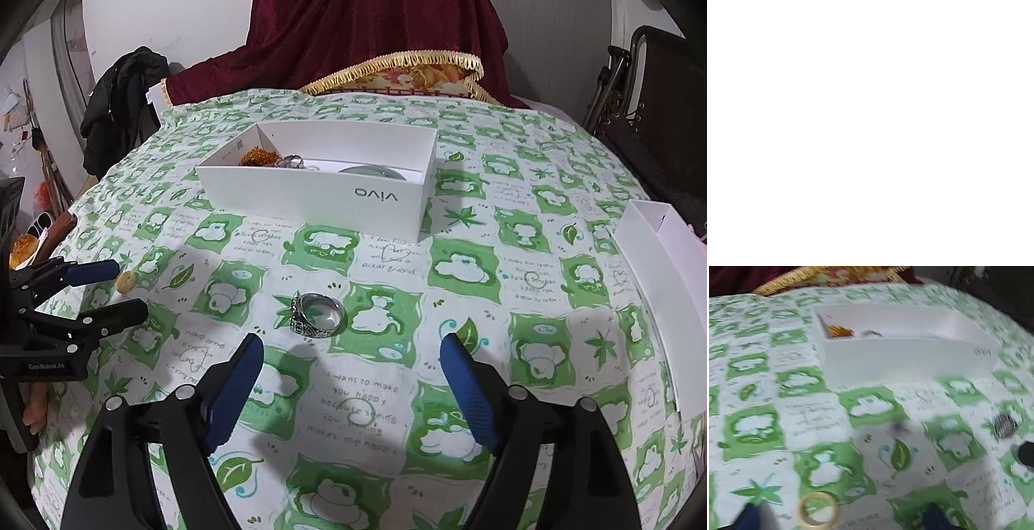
How far is pixel (836, 461) from where the picture was taken, in cm?

12.9 centimetres

What's the distance to pixel (1029, 392) from the camera position, in cm?

23.0 centimetres

I want to know how far pixel (780, 347) is from the camera. In cm, please.

22.9 centimetres

Please compute the straight-line distance between pixel (962, 281) and pixel (881, 495). In cm, please.

90.3 centimetres

Roughly how much farther back than pixel (881, 495) is pixel (1010, 462), in cm?

2.9 centimetres

How far is pixel (962, 281) from me, looking through this camera, in cm?

74.6 centimetres

